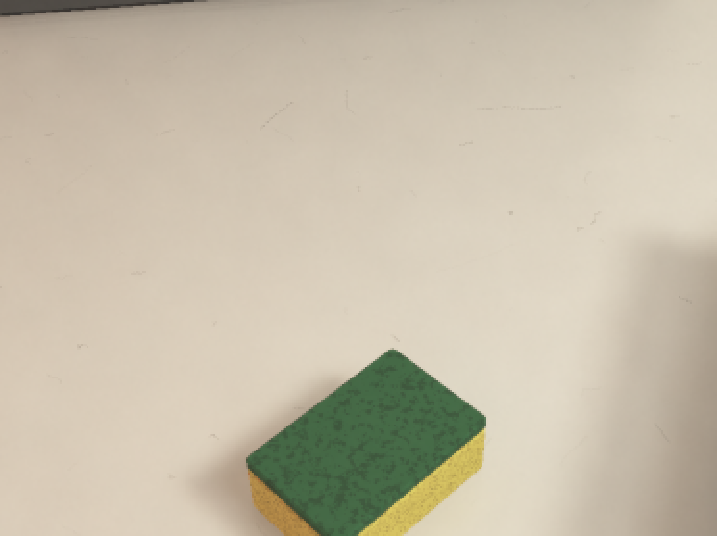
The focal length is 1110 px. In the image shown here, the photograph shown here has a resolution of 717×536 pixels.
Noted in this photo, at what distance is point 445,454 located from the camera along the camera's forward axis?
0.47 metres

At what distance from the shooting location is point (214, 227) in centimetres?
62.1

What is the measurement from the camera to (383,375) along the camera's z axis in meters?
0.49

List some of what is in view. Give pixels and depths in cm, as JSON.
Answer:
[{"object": "sponge", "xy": [366, 463], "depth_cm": 46.1}]

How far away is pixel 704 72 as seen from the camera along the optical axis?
0.71 meters

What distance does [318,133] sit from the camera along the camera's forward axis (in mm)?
678

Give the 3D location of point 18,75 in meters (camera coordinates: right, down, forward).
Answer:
(-0.229, -0.129, 0.733)

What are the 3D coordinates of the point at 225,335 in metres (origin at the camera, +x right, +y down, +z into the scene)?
(-0.068, 0.034, 0.563)

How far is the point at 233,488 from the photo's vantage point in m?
0.50

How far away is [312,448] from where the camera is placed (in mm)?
467

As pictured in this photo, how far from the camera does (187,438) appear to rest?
0.52 meters
